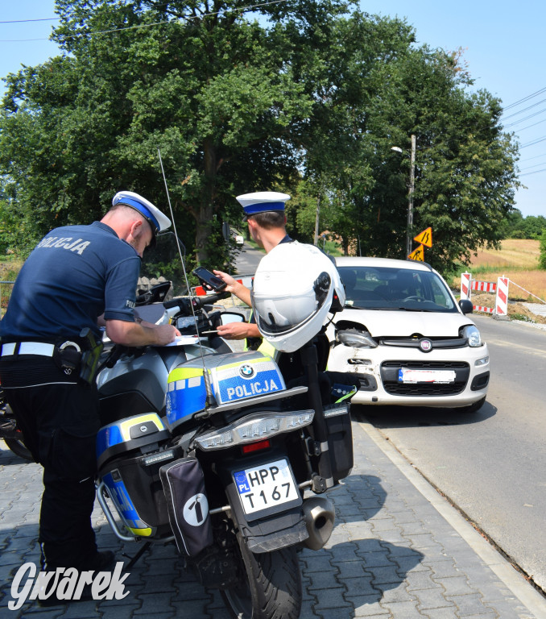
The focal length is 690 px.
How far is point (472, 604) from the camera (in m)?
3.273
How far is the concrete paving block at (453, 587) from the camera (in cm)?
347.1
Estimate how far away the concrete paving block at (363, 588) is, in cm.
348.6
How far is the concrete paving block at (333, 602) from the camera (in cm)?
334.8
